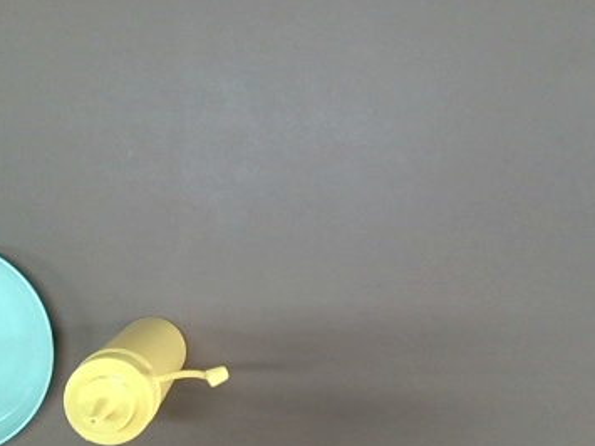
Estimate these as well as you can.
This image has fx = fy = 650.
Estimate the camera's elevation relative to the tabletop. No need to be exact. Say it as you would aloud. fifty-nine centimetres
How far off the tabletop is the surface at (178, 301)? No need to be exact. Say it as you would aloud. zero centimetres
